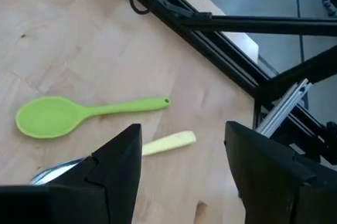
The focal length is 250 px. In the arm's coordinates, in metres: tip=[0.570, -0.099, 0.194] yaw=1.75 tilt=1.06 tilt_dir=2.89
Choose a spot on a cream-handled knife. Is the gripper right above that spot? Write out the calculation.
Cream-handled knife: pixel (167, 144)
Spot straight below the gripper: (52, 193)
Offset right in the image ≈ 0.128 m
Offset up in the image ≈ 0.071 m
Image right, in the arm's axes = (cos(yaw), sin(yaw)) = (cos(1.75), sin(1.75)) = (-0.178, 0.984)
Image up, in the arm's axes = (-sin(yaw), cos(yaw)) = (-0.984, -0.178)
Move = offset right × image right + offset up × image up = 0.128 × (-0.178, 0.984) + 0.071 × (-0.984, -0.178) = (-0.093, 0.113) m
Target = tip + move = (0.570, -0.099) + (-0.093, 0.113) = (0.477, 0.014) m
Length of the move = √((-0.093)² + 0.113²) = 0.146 m
Lined up (within 0.02 m)? 0.146 ≥ 0.02, so no
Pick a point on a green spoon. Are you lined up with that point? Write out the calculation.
Green spoon: pixel (76, 113)
Spot straight below the gripper: (52, 193)
Offset right in the image ≈ 0.003 m
Offset up in the image ≈ 0.080 m
Image right, in the arm's axes = (cos(yaw), sin(yaw)) = (cos(1.75), sin(1.75)) = (-0.178, 0.984)
Image up, in the arm's axes = (-sin(yaw), cos(yaw)) = (-0.984, -0.178)
Move = offset right × image right + offset up × image up = 0.003 × (-0.178, 0.984) + 0.080 × (-0.984, -0.178) = (-0.079, -0.011) m
Target = tip + move = (0.570, -0.099) + (-0.079, -0.011) = (0.491, -0.110) m
Length of the move = √((-0.079)² + (-0.011)²) = 0.080 m
Lined up (within 0.02 m)? 0.080 ≥ 0.02, so no
